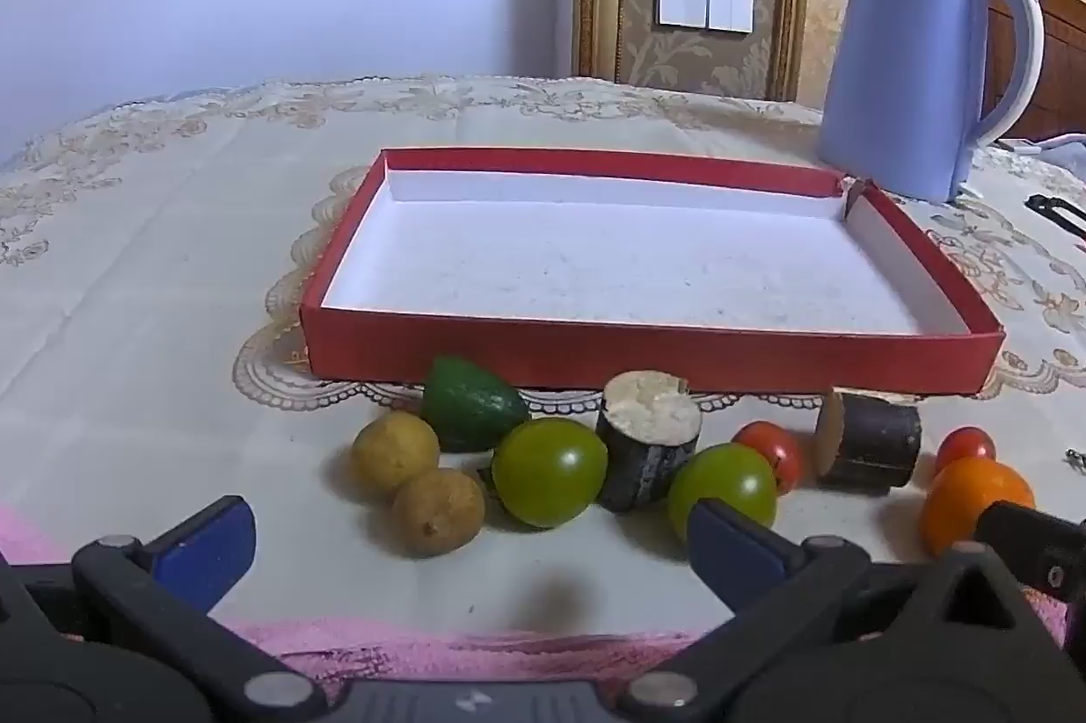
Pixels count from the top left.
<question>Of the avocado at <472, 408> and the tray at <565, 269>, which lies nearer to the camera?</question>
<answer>The avocado is closer.</answer>
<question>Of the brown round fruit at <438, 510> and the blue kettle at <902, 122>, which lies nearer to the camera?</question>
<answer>The brown round fruit is closer.</answer>
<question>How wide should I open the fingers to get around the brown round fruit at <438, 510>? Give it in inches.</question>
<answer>That'd be about 1.0 inches.</answer>
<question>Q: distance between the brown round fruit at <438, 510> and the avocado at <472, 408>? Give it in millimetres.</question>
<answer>roughly 46 millimetres</answer>
